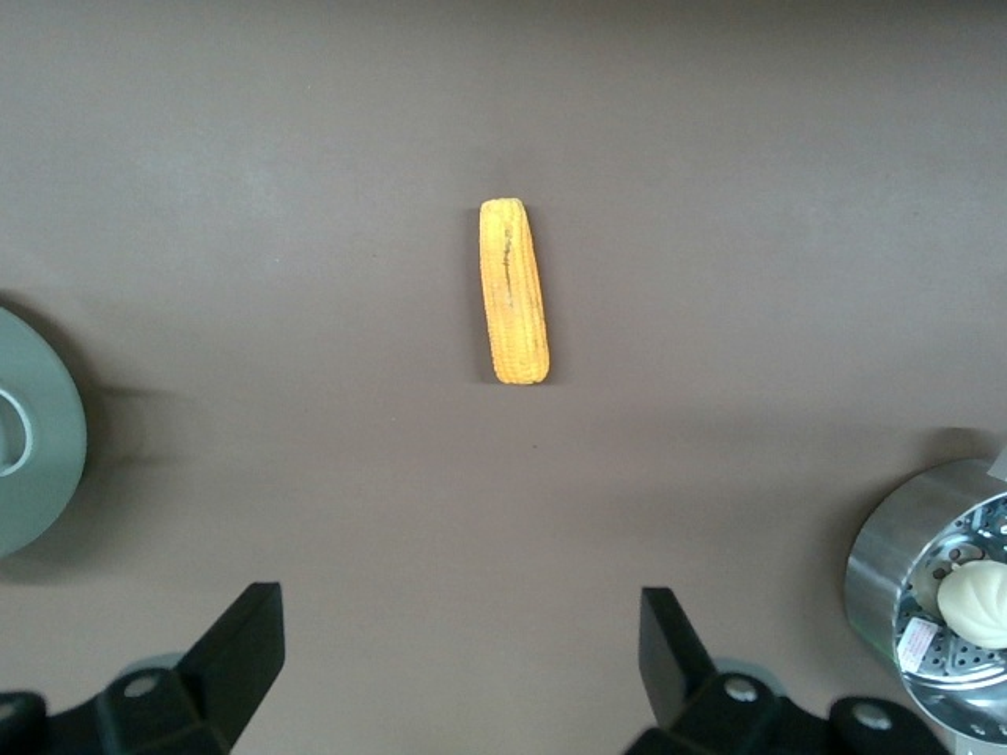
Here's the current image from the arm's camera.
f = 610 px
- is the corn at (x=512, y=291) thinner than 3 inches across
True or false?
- True
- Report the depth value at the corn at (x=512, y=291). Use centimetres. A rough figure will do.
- Approximately 49 centimetres
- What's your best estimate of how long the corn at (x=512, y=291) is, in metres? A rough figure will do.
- Approximately 0.15 metres
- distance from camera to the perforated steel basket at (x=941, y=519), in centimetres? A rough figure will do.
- Approximately 49 centimetres
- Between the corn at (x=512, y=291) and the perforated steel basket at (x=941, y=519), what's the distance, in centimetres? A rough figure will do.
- Approximately 40 centimetres
